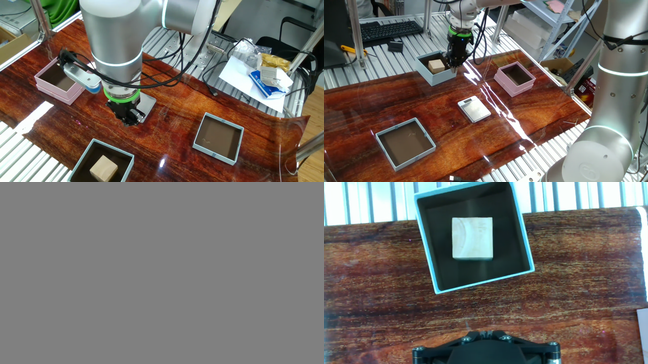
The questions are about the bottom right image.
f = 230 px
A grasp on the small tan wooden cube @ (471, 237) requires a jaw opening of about 6.0 cm.
